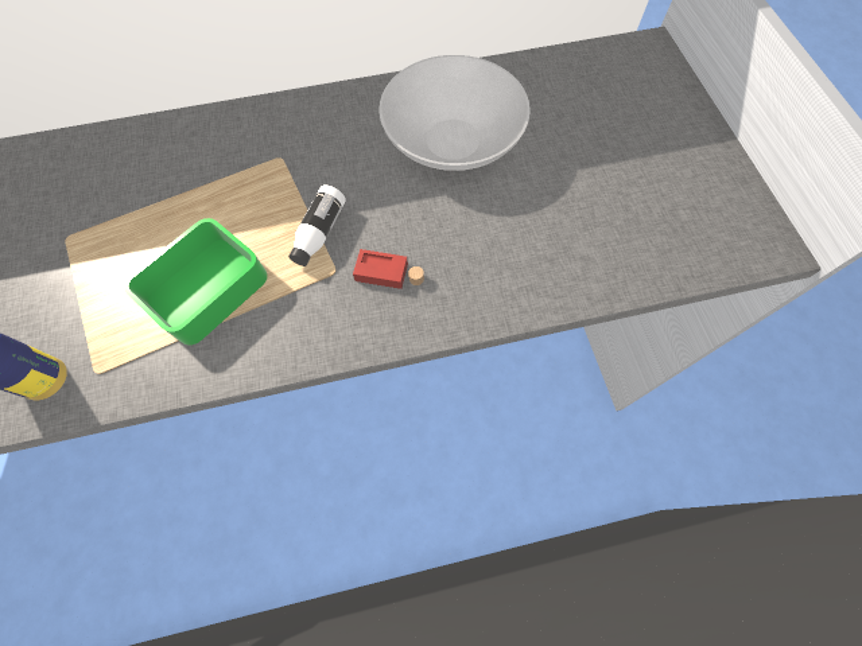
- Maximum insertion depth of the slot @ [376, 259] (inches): 0.2 inches
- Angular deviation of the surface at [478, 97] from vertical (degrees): 52 deg
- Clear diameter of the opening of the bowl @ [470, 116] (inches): 9.4 inches
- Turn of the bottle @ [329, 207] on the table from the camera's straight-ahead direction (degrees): 21 deg
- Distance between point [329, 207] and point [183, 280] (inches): 9.9 inches
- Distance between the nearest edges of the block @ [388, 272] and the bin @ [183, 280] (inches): 5.4 inches
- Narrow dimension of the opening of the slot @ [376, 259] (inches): 0.7 inches
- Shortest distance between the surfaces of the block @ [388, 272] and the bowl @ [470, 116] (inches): 5.9 inches
